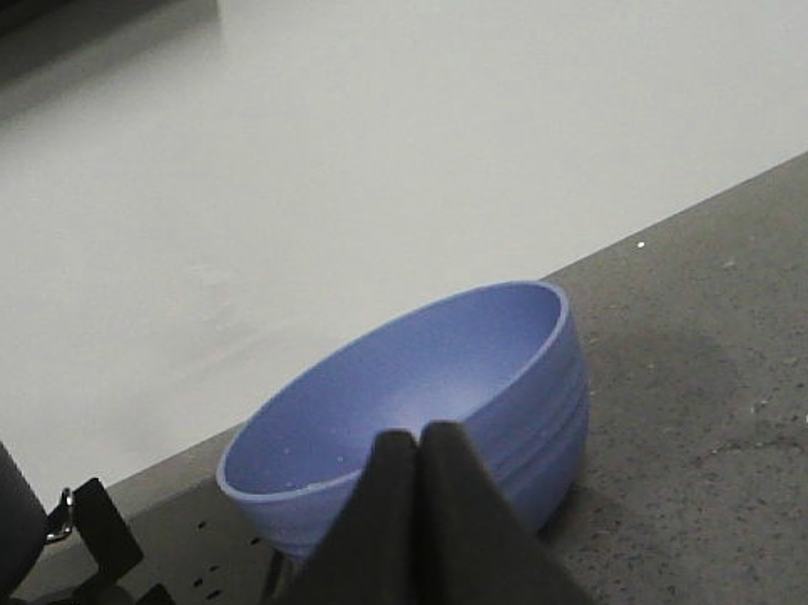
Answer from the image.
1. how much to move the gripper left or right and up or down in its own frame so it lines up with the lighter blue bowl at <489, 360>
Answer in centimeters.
right 3.3 cm, then down 10.2 cm
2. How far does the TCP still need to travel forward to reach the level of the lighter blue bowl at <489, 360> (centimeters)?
23.6 cm
